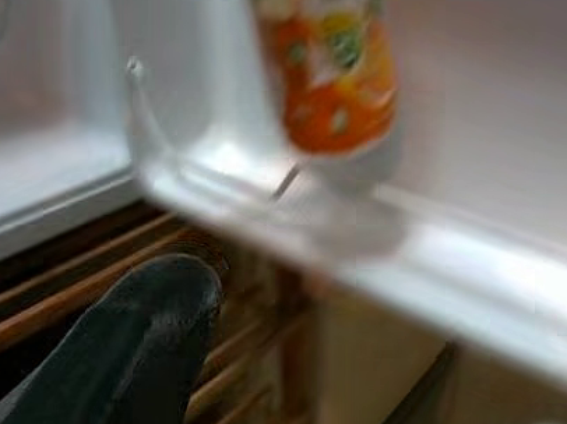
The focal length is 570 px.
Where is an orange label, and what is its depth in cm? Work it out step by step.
Position in the image: (321, 39)
Endpoints: (261, 39), (381, 20)
Span in pixels = √((381 − 261)² + (39 − 20)²) = 121 px
True span ≈ 5.0 cm
Distance from the camera = focal length × true span / span in pixels = 570 × 5.0 / 121 = 23.6 cm
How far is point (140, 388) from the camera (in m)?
0.068
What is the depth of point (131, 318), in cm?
7.3
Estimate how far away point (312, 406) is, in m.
0.725
